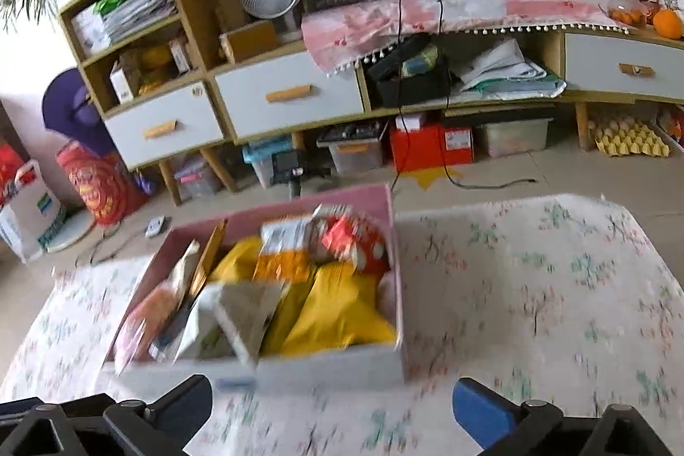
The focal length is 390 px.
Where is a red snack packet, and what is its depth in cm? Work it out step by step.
Pixel: (355, 241)
Opposite edges: (335, 222), (385, 272)
Size in the image = √((385 - 335)² + (272 - 222)²) = 71 px
True size ≈ 5.4 cm
Depth = focal length × true size / size in the image = 390 × 5.4 / 71 = 29.7 cm
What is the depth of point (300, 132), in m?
1.031
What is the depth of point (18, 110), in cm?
116.3
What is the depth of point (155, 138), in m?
1.006
